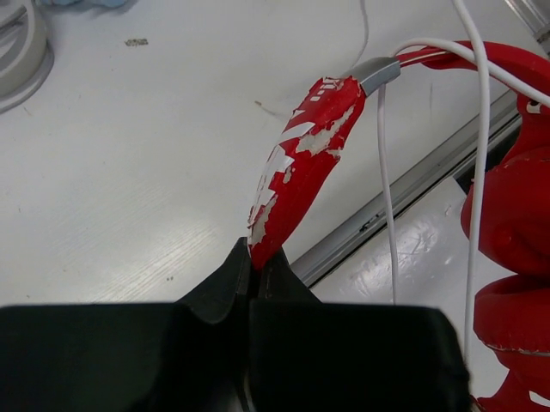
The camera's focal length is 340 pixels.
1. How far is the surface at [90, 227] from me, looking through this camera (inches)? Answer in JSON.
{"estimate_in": 17.2}
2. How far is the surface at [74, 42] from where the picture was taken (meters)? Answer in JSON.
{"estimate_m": 0.467}
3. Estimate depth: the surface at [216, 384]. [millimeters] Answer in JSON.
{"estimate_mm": 64}
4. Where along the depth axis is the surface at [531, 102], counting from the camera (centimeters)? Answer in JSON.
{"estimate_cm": 13.8}
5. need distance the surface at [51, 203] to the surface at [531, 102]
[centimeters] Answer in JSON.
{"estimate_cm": 49.7}
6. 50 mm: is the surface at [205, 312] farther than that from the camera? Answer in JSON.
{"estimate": true}
